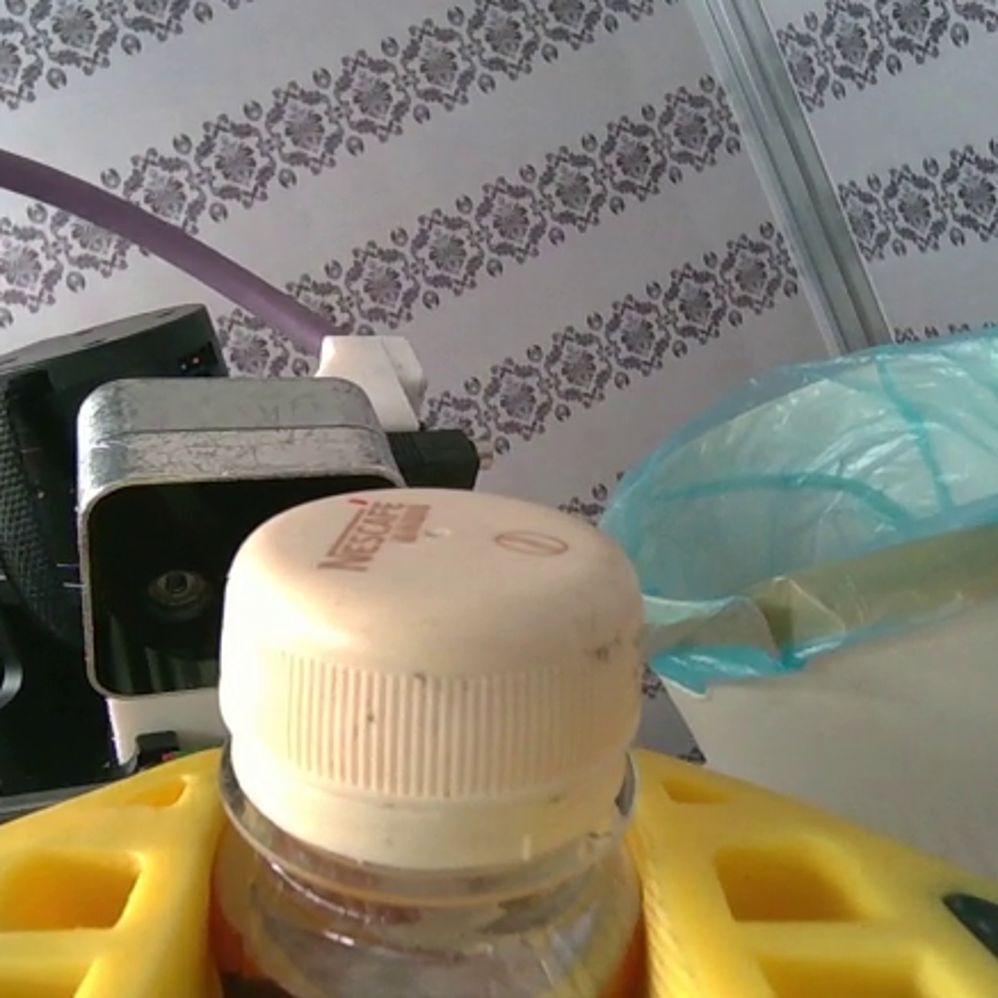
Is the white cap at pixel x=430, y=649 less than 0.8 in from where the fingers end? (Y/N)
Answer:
N
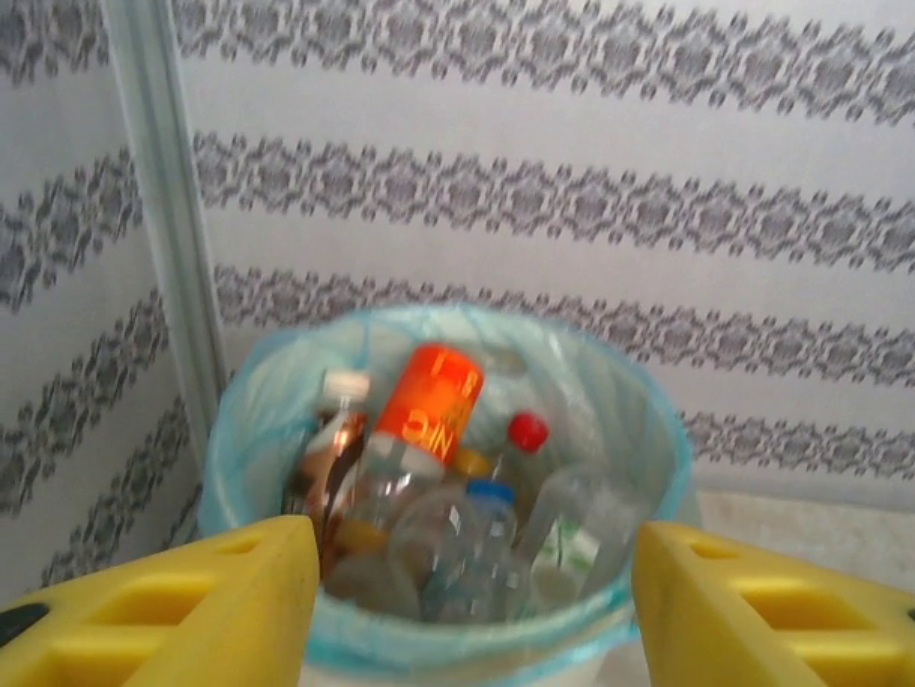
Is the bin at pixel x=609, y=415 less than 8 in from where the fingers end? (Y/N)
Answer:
N
